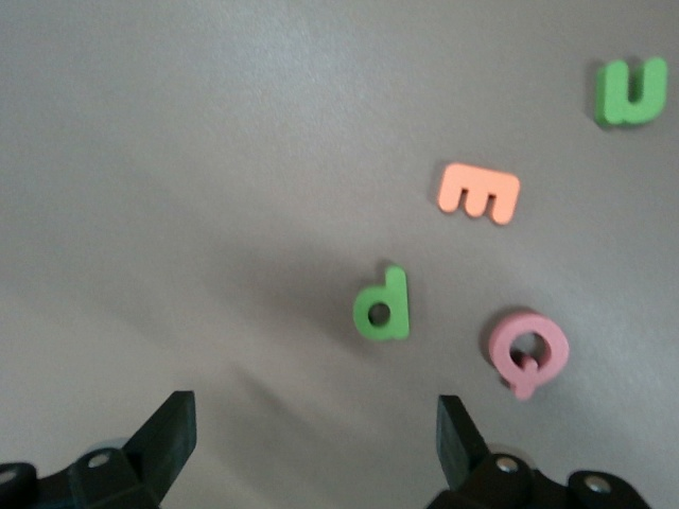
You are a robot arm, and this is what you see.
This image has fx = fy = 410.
### Looking at this frame, how far are the fingertips from the green letter near (393, 296)?
about 59 millimetres

### how to center the jaws on the orange letter near (482, 182)? left or right, up or down, how much
right 69 millimetres and up 93 millimetres

### what depth is the orange letter near (482, 182) at
about 173 millimetres

